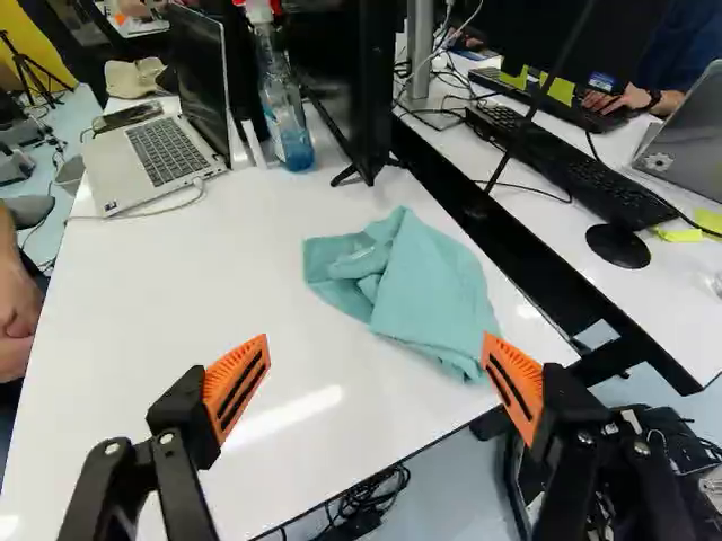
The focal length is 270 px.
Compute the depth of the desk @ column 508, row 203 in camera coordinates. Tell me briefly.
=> 46.2 cm, roughly.
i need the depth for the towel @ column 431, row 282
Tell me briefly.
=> Estimated at 33.8 cm.
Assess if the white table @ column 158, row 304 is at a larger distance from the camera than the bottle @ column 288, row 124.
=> No
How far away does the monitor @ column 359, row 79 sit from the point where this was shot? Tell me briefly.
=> About 33.2 cm from the camera.
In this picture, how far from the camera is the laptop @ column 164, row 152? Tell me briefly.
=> 54.4 cm or so.
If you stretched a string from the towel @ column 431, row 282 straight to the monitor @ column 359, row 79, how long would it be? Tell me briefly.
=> roughly 26.8 cm
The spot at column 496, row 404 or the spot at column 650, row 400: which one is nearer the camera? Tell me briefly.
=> The spot at column 496, row 404 is closer.
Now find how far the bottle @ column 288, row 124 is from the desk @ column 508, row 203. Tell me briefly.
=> Roughly 40.0 cm.
